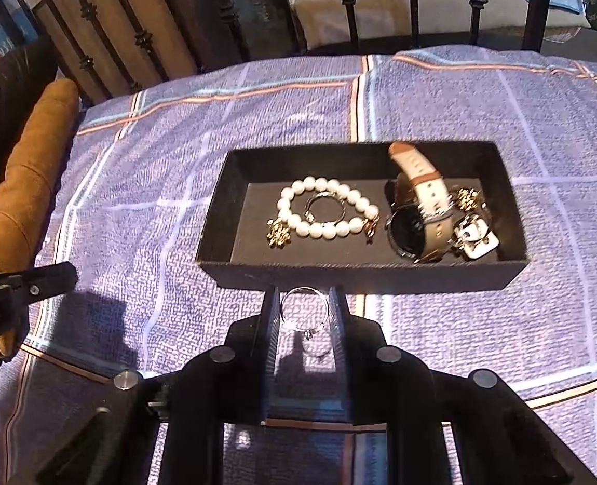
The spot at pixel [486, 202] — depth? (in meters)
roughly 0.208 m

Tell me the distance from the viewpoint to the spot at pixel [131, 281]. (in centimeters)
roughly 23.7 cm

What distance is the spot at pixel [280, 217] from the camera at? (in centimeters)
roughly 23.5 cm

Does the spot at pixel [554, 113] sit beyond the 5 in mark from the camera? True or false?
true

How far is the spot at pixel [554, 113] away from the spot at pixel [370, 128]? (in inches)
roughly 7.7 in

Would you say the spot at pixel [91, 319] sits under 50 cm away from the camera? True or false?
true

